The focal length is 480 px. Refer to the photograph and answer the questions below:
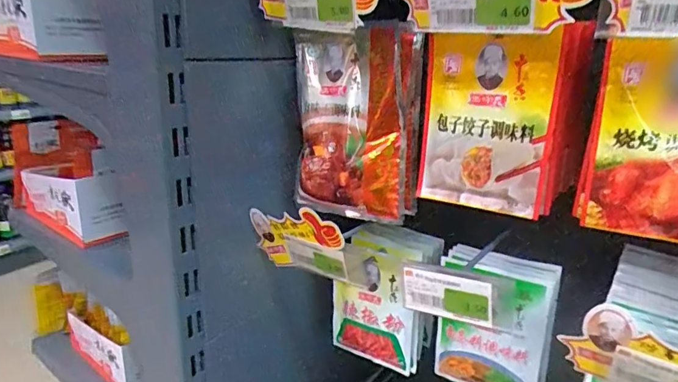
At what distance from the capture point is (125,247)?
27.51 inches

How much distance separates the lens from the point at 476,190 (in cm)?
45.7

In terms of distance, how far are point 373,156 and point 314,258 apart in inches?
4.91

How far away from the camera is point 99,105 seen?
573 mm

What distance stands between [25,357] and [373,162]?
177.5cm

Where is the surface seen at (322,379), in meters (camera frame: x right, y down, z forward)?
(-0.028, 0.327, 0.825)

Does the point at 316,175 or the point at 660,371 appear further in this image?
the point at 316,175

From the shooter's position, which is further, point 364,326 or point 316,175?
point 364,326

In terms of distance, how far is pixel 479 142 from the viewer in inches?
17.37

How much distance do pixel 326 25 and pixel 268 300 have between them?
1.678 ft

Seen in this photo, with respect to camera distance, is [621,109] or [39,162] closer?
[621,109]

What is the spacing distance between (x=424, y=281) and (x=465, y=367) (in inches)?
6.98

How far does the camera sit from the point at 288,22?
451 mm

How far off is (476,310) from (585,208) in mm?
136

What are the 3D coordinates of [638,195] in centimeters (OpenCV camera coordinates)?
(24.6, 0.4, 39.2)

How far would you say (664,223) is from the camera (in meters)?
0.39

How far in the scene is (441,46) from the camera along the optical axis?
43.3cm

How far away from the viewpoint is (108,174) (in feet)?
2.11

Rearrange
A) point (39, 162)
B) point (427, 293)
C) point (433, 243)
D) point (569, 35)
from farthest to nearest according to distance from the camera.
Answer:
point (39, 162), point (433, 243), point (427, 293), point (569, 35)

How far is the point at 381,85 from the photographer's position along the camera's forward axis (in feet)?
1.54

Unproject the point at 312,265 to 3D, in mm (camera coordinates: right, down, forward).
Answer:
(-29, 81, 516)

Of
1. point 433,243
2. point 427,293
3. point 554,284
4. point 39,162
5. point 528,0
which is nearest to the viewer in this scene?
point 528,0

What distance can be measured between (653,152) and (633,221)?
0.06 meters
